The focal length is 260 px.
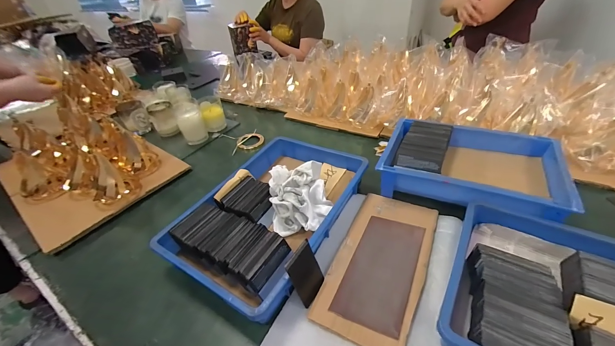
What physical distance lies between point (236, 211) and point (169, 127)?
18.03 inches

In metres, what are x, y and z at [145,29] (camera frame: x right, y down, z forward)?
(-0.787, -0.699, 1.282)

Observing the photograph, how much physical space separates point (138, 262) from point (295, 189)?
31.4cm

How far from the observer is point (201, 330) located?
382mm

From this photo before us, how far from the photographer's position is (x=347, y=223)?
1.636 feet

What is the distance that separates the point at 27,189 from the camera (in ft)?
1.823

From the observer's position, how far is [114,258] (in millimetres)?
483

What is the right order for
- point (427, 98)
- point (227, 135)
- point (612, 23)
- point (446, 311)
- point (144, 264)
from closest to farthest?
point (446, 311) < point (144, 264) < point (427, 98) < point (227, 135) < point (612, 23)

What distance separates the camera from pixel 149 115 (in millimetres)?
774

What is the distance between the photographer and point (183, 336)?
37.9cm

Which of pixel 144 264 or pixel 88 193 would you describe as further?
pixel 88 193

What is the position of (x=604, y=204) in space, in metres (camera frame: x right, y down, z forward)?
(0.551, 0.059, 0.488)

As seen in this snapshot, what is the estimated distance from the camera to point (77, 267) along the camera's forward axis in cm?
46.5

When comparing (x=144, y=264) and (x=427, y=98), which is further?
(x=427, y=98)

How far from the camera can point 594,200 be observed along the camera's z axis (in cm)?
49.7

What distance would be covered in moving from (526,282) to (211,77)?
4.204 ft

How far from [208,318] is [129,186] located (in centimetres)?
36.5

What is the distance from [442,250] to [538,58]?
2.261ft

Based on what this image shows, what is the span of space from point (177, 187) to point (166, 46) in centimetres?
106.7

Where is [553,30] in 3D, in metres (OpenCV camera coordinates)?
(0.998, -0.578, 1.069)

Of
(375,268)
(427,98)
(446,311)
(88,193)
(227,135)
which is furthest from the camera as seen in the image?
(227,135)

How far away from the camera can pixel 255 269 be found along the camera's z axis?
38.7 centimetres

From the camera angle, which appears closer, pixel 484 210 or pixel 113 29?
pixel 484 210
